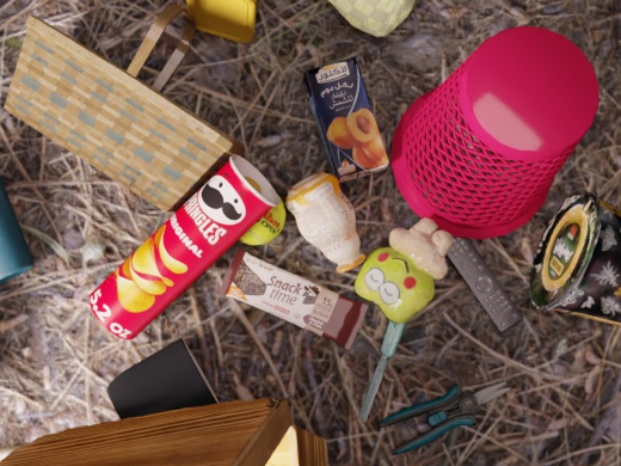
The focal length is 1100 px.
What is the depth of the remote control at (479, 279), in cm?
121.0
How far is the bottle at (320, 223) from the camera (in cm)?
119.3
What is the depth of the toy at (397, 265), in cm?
118.2
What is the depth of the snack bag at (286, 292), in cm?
120.4
